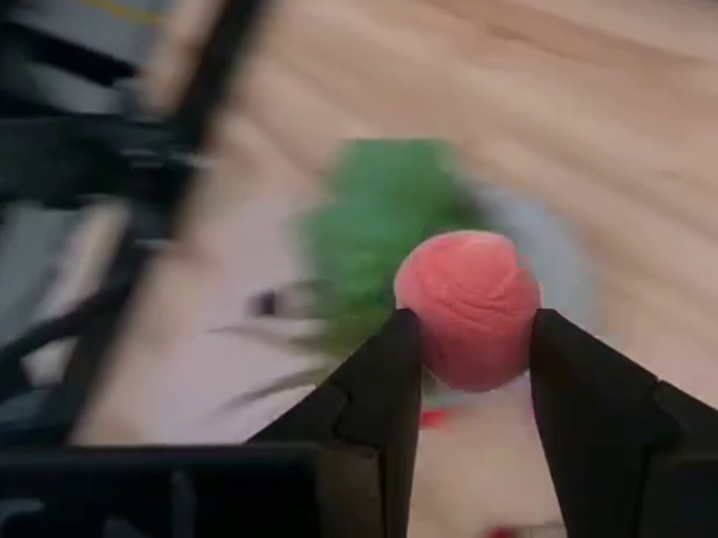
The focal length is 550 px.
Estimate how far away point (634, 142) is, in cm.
35.0
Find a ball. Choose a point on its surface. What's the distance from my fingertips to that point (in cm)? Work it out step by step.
Where the fingertips would meet: pixel (485, 335), depth ≈ 10.9 cm
Ball: pixel (464, 282), depth ≈ 10.6 cm
Forward = object depth − fingertip depth = 10.6 − 10.9 = -0.3 cm
Right of the fingertips ≈ -0.4 cm
Down from the fingertips ≈ -1.1 cm
Total distance = √(forward² + right² + down²) = √((-0.3)² + (-0.4)² + (-1.1)²) = 1.2 cm
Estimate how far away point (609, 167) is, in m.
0.357
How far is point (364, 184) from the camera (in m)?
0.266
